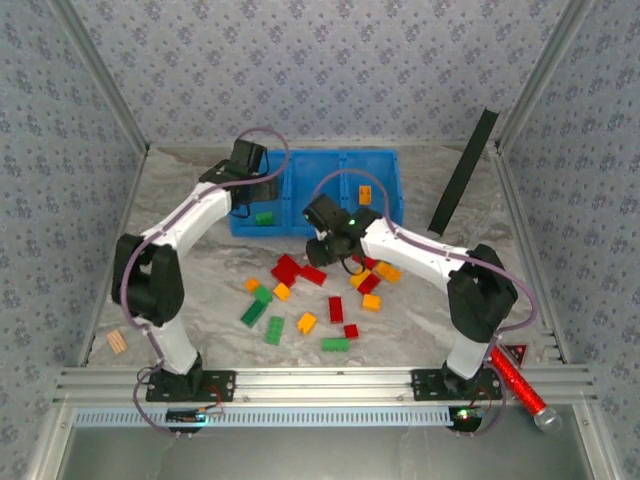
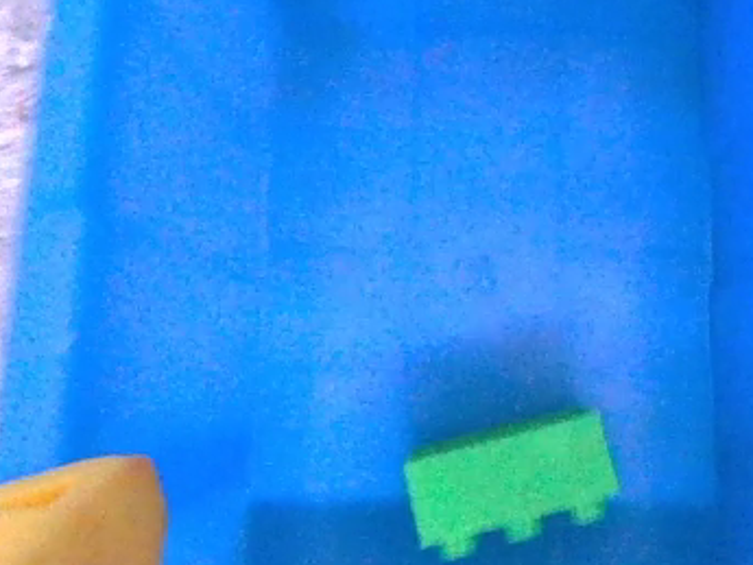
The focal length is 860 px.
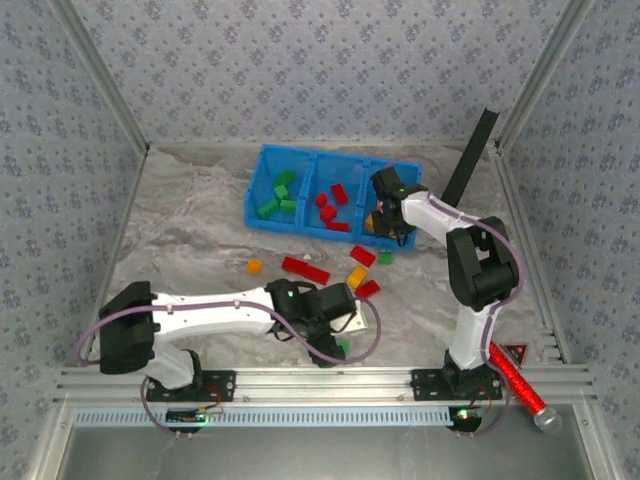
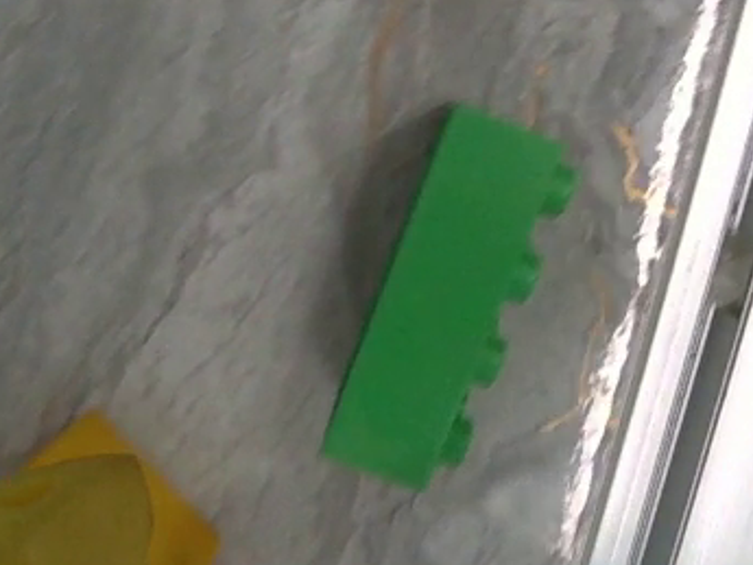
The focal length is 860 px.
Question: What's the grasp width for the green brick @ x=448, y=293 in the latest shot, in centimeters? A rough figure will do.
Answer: 2 centimeters

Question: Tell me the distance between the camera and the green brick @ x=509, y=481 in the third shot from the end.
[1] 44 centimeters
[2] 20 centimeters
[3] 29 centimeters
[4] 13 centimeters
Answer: [2] 20 centimeters

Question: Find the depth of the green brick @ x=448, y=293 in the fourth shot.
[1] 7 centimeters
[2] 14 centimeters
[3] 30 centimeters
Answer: [2] 14 centimeters

